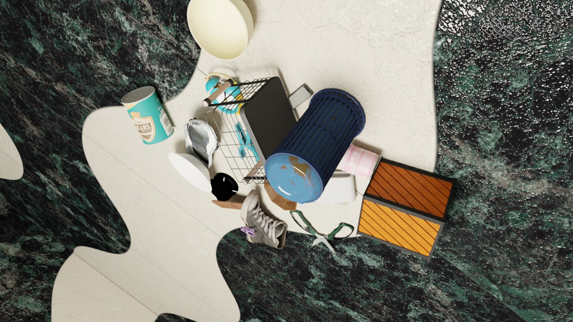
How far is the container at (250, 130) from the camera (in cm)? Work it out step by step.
Opposite edges: (256, 79), (256, 183)
True size across the line of sight ≈ 24.7 cm
Apparent size = 183 − 79 = 104 px
Focal length ≈ 410 px
Depth = focal length × true size / apparent size = 410 × 24.7 / 104 = 97.4 cm
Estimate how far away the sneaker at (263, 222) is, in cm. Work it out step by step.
Opposite edges: (242, 202), (282, 247)
True size across the line of sight ≈ 18.7 cm
Apparent size = √((282 − 242)² + (247 − 202)²) = 60 px
Depth = focal length × true size / apparent size = 410 × 18.7 / 60 = 127.8 cm
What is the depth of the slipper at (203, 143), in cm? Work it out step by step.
Opposite edges: (206, 121), (206, 166)
True size across the line of sight ≈ 13.1 cm
Apparent size = 166 − 121 = 45 px
Depth = focal length × true size / apparent size = 410 × 13.1 / 45 = 119.4 cm
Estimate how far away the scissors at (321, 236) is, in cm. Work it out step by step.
Opposite edges: (289, 212), (354, 229)
True size across the line of sight ≈ 20.2 cm
Apparent size = √((354 − 289)² + (229 − 212)²) = 67 px
Depth = focal length × true size / apparent size = 410 × 20.2 / 67 = 123.6 cm
